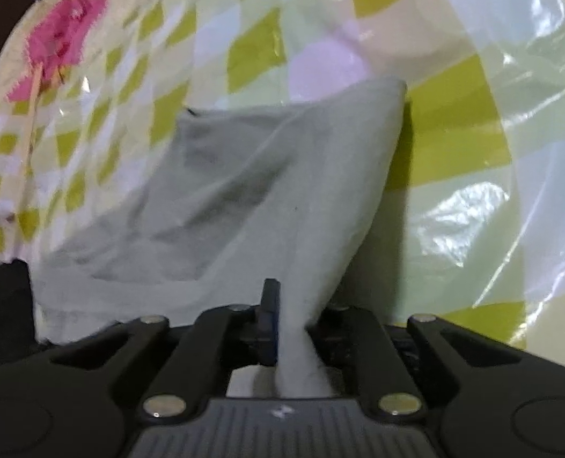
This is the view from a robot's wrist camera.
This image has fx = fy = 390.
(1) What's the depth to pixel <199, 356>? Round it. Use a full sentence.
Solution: Pixel <199, 356> lies at roughly 3in from the camera.
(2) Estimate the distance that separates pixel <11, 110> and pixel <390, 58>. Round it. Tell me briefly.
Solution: Straight-line distance, pixel <11, 110> to pixel <390, 58>: 37in.
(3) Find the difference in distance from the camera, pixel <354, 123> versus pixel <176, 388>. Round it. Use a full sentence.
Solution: Pixel <354, 123> is more remote from the camera than pixel <176, 388> by 3in.
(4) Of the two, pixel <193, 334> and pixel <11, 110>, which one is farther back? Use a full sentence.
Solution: As for pixel <193, 334> and pixel <11, 110>, the farther away is pixel <11, 110>.
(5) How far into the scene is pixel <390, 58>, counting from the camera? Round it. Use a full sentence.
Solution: From where the picture was taken, pixel <390, 58> is about 7in away.
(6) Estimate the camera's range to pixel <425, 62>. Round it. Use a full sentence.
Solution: From where the picture was taken, pixel <425, 62> is about 7in away.
